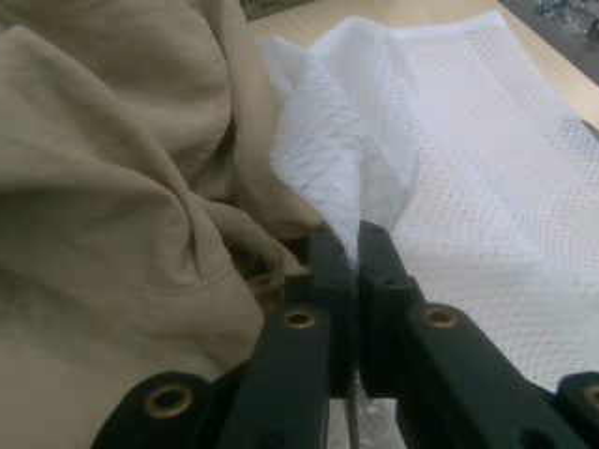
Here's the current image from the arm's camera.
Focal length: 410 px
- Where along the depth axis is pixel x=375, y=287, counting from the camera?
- 3.0 inches
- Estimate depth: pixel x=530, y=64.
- 14.8 inches
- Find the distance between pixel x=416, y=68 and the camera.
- 13.0 inches
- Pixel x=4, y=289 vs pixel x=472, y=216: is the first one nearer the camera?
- yep
